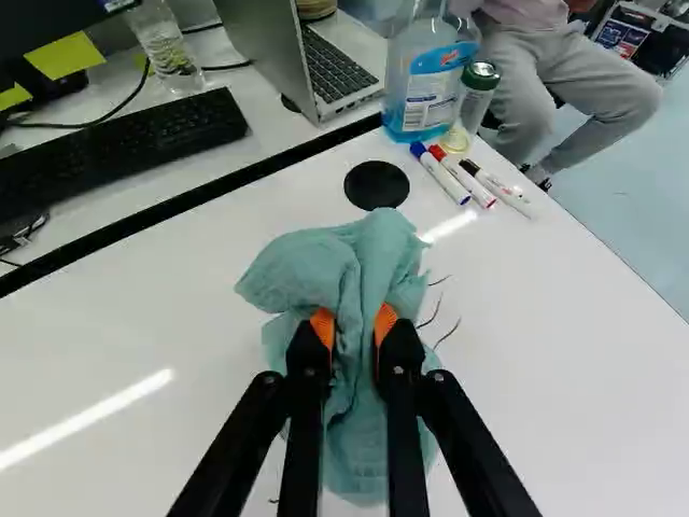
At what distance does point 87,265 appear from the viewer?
30.4 cm

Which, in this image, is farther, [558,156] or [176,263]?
[558,156]

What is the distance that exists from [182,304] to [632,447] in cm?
47.0

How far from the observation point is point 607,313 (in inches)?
10.92

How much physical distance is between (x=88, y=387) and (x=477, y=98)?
0.531 meters

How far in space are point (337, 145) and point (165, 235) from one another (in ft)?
0.868

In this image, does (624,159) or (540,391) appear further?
(624,159)

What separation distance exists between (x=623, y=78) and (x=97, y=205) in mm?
1293

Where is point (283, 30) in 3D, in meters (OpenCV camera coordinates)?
(-0.082, -0.281, 0.300)

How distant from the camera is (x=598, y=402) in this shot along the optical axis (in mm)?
242

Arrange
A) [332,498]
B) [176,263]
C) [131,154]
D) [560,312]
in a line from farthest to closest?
[131,154]
[176,263]
[560,312]
[332,498]

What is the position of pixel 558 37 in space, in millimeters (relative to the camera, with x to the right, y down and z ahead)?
(613, -686, 734)

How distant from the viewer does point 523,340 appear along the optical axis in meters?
0.267

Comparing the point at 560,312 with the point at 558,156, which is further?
the point at 558,156

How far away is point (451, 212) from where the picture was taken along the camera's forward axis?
335 millimetres

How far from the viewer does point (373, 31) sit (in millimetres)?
492

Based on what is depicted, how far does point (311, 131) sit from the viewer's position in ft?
1.291

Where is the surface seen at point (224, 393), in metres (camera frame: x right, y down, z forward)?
(-0.124, 0.122, 0.246)

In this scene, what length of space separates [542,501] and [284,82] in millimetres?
577

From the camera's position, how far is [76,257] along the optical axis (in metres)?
0.314

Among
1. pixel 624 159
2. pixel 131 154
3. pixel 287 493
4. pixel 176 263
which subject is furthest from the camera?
pixel 624 159

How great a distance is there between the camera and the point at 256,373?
0.833 ft

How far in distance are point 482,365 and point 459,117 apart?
320mm
